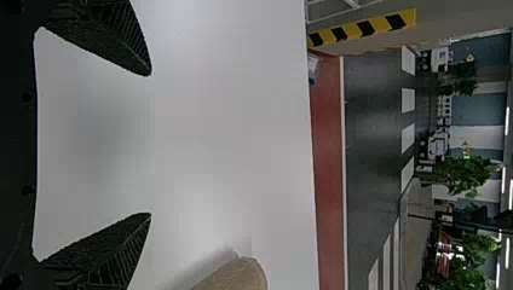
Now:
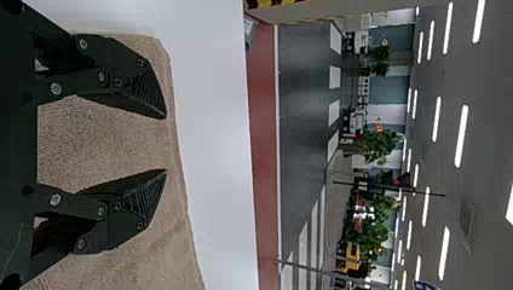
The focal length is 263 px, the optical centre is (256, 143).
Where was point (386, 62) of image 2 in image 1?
[473, 78]
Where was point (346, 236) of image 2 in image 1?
[427, 278]
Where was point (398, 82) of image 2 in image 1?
[491, 100]
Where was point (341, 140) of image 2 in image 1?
[418, 168]
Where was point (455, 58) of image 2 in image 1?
out of view
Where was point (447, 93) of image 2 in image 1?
out of view
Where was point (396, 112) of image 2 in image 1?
[489, 135]
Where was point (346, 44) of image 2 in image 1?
[421, 63]
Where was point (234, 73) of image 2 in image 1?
[300, 148]
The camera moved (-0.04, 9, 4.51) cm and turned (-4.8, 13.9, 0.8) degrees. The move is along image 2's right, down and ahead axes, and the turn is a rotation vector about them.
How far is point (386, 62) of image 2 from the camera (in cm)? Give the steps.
In image 1: (473, 78)
Lens distortion: small
Without the rotation = (473, 78) rotated by (4.8, -13.9, -0.8) degrees = (385, 63)
Shift in x = 385 − 386 = -1 px, too small to triangulate
Depth ≈ 1220.7 cm
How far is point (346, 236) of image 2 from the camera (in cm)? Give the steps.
In image 1: (427, 278)
Lens distortion: small
Without the rotation = (427, 278) rotated by (4.8, -13.9, -0.8) degrees = (345, 237)
Shift in x = 345 − 346 = -1 px, too small to triangulate
Depth ≈ 983.6 cm
